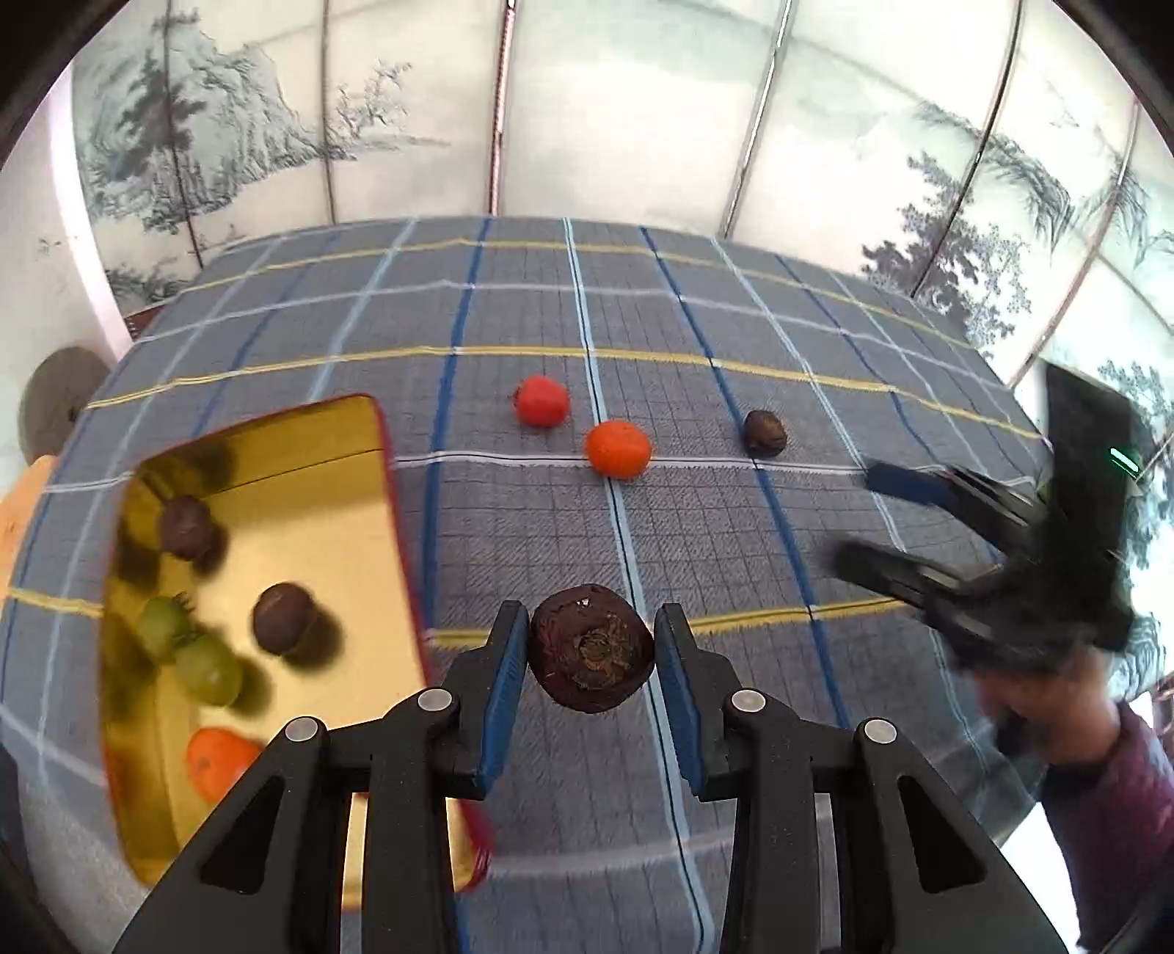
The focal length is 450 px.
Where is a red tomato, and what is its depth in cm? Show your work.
Location: (540, 402)
Edge pixels: (513, 401), (569, 401)
Span in the image = 569 - 513 = 56 px
True span ≈ 3.5 cm
Depth = focal length * true span / span in the image = 450 * 3.5 / 56 = 28.1 cm
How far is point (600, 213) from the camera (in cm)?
80.1
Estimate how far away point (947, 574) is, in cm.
12.6
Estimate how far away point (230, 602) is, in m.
0.185
